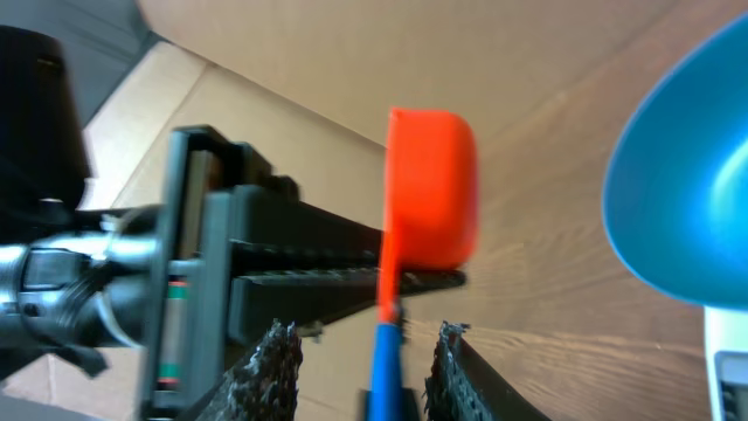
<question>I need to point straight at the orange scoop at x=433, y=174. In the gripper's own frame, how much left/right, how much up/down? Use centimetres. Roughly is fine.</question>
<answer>right 2; up 3</answer>
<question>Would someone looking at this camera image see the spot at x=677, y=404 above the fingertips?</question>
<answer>no</answer>
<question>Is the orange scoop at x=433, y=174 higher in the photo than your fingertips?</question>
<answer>yes</answer>
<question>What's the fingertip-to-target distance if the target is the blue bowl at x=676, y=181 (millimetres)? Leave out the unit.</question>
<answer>271</answer>
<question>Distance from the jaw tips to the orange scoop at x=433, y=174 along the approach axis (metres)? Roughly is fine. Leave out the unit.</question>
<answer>0.04</answer>
